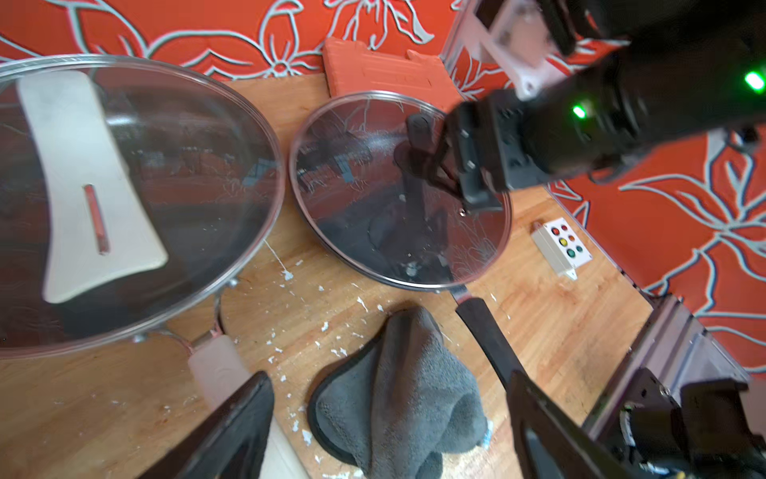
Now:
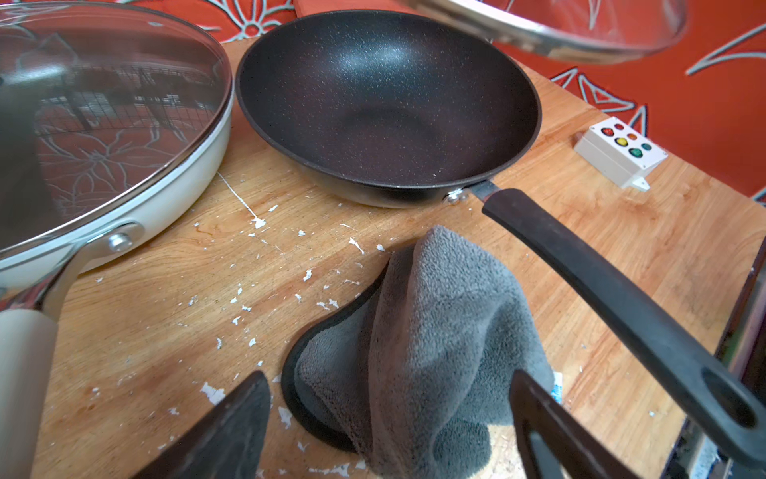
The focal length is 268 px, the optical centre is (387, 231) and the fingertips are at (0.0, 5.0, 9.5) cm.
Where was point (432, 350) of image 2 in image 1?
[423, 419]
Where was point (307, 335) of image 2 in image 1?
[327, 379]
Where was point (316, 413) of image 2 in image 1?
[330, 437]
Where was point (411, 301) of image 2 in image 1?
[411, 381]
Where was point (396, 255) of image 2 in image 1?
[393, 320]
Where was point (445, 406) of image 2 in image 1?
[425, 451]
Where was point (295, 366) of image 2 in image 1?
[317, 401]
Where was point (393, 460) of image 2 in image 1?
[388, 477]
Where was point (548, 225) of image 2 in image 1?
[494, 336]
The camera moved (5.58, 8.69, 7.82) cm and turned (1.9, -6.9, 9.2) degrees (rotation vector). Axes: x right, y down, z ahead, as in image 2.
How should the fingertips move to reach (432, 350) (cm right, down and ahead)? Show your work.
Same point in image 1: (423, 419)
Lens distortion: small, but non-square pixels can throw off triangulation
Depth by eye ≈ 12.6 cm
Right of the camera ≈ 2.1 cm
Down from the camera ≈ 5.2 cm
Offset = (right, down, depth) - fingertips = (2.1, 5.2, 12.6) - (0.0, 5.0, 9.5) = (2.1, 0.2, 3.1) cm
Would closing now pinch that exact spot? no
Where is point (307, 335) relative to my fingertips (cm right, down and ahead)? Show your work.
Same point in image 1: (327, 379)
Lens distortion: small
Without the rotation = (327, 379) rotated by (-1.9, 6.9, -9.2) degrees = (384, 394)
Shift in x = 384 - 307 = 77 px
Pixels from centre = 384 - 387 = -3 px
Depth = (focal length × move right - pixels from centre × move ahead) / shift = (268 × 5.58 - (-3) × 7.82) / 77 = (1495.44 - (-23.46)) / 77 = 1518.9 / 77 = 19.7 cm
Right of the camera ≈ -5.9 cm
Down from the camera ≈ 7.1 cm
Offset = (right, down, depth) - fingertips = (-5.9, 7.1, 19.7) - (0.0, 5.0, 9.5) = (-5.9, 2.1, 10.2) cm
Would closing now pinch that exact spot? no
